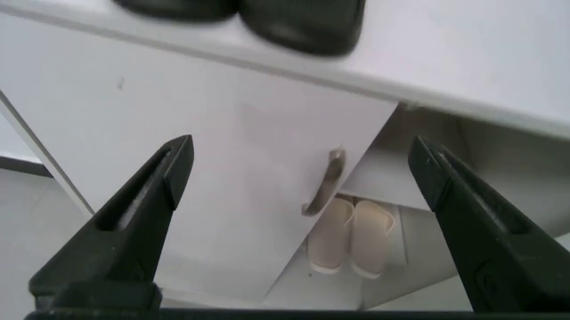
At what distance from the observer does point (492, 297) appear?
0.077 metres

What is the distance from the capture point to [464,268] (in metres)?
0.090

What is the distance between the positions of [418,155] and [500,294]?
0.188 feet

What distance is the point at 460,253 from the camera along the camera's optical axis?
0.092m

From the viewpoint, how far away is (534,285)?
64 millimetres

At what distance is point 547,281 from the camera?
0.064 m

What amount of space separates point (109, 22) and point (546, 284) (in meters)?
0.267

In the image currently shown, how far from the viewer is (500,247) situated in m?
0.073

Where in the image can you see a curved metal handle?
[325,181]

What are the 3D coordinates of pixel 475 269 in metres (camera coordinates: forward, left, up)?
(0.085, -0.056, -0.033)

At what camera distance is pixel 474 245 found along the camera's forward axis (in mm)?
84

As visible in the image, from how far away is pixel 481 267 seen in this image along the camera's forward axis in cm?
8.2

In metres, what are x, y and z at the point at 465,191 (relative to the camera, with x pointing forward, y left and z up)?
(0.090, -0.056, -0.010)
